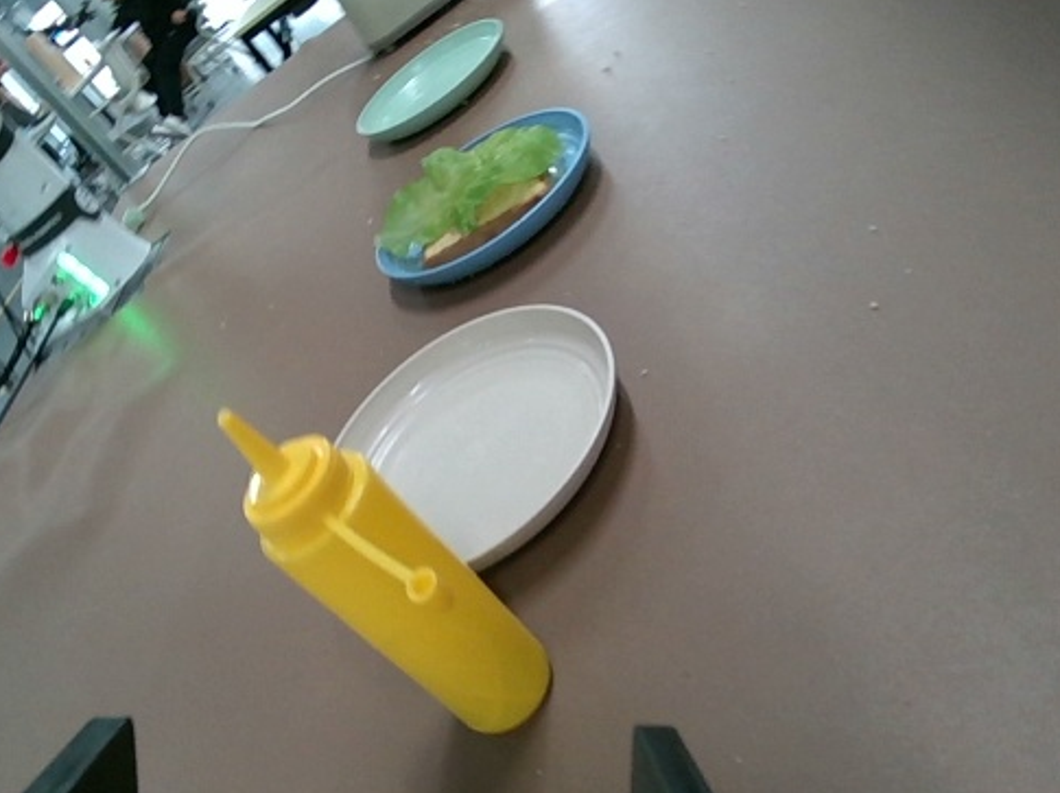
Operator: At what distance from the camera does the bottle located at (x=390, y=580) appear? Tell me briefly.
Robot: 11.4 in or so.
Operator: Tell me how wide the bottle located at (x=390, y=580) is. Tell me briefly.
Robot: Close to 1.8 in.
